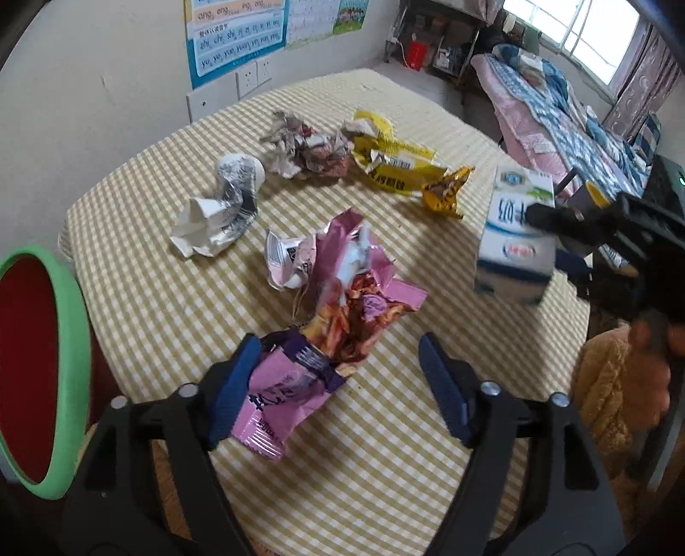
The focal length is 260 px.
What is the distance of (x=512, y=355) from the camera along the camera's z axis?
0.607ft

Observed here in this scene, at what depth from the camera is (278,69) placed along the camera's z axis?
65.4 cm

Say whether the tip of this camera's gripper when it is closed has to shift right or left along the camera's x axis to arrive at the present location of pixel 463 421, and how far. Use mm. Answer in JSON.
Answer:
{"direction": "right", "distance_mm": 38}

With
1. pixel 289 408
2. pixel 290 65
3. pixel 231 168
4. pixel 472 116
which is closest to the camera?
pixel 289 408

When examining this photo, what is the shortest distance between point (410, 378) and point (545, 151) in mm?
536

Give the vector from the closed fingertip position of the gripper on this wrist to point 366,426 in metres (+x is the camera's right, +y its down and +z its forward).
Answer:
(0.017, 0.066, 0.016)

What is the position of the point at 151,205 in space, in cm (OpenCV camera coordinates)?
(-17.6, -6.0, 19.5)

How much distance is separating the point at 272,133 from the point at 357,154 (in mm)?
86

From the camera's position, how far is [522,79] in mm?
757

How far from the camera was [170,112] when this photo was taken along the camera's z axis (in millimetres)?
394

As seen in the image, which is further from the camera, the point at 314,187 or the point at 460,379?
the point at 314,187

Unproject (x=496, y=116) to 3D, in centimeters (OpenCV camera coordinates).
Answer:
(51.3, -50.6, 64.7)

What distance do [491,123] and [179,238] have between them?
64.34 inches

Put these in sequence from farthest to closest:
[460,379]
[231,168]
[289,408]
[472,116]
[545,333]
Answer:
[472,116] > [545,333] > [231,168] > [289,408] > [460,379]

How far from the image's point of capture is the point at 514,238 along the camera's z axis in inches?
5.47

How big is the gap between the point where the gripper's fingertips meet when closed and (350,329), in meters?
0.007

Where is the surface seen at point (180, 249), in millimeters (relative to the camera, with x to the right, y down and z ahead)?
(-121, -16, 173)

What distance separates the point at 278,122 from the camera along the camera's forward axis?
19.0 centimetres

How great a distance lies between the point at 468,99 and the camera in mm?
1470

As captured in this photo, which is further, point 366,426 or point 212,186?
point 212,186

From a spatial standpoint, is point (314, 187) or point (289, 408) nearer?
point (289, 408)

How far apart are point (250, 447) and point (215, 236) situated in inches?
5.65

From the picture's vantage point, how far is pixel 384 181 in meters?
0.24

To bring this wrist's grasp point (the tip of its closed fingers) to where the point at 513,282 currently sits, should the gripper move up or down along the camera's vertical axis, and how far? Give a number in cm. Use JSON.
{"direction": "up", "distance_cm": 2.7}

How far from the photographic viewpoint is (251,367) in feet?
0.33

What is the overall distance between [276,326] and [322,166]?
0.441 feet

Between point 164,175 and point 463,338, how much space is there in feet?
1.04
